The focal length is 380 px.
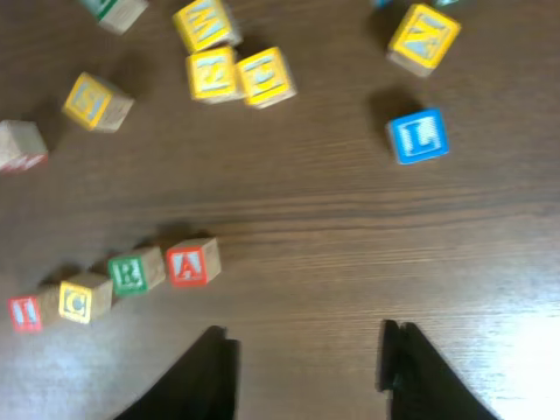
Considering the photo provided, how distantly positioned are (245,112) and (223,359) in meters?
0.240

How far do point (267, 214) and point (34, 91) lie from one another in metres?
0.234

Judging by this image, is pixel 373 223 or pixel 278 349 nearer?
pixel 373 223

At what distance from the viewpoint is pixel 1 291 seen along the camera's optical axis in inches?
14.70

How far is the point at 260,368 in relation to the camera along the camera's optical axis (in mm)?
331

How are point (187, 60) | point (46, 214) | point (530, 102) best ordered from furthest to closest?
point (46, 214) → point (187, 60) → point (530, 102)

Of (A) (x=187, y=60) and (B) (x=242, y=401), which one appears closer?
(A) (x=187, y=60)

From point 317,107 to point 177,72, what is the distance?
11.7 centimetres

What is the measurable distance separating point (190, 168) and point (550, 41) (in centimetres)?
27.7

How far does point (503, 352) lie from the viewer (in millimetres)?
288

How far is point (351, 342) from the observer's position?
1.020 feet

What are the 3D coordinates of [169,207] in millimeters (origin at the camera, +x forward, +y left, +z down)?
(325, 94, -2)

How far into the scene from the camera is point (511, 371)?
0.289m

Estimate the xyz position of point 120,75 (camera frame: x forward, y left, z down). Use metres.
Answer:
(0.316, 0.133, -0.112)

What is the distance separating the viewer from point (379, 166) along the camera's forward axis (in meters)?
0.285

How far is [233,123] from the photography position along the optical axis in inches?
11.93

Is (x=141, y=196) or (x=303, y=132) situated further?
(x=141, y=196)

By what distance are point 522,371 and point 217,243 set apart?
26.1 centimetres

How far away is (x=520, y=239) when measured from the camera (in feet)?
0.896

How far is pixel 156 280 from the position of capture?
319 millimetres

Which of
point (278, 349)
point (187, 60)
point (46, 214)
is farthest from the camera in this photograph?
point (46, 214)

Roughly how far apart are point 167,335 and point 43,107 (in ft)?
0.754

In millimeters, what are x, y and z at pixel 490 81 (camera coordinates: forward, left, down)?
(261, -148, -91)
